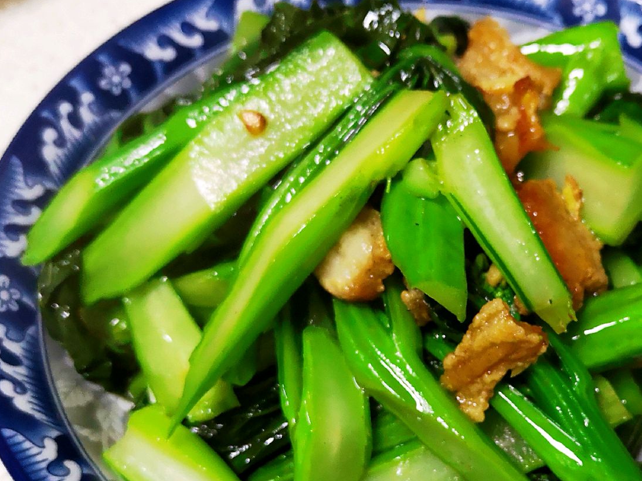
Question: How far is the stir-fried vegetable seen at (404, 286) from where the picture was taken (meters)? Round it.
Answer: Approx. 0.26 m

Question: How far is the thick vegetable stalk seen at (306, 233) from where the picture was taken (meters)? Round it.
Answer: Approx. 0.25 m

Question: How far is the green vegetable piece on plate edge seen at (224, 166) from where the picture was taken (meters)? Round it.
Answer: Approx. 0.26 m

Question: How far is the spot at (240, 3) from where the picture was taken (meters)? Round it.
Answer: Approx. 0.32 m

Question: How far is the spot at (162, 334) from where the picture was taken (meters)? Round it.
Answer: Approx. 0.27 m

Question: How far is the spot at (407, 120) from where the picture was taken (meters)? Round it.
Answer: Approx. 0.25 m

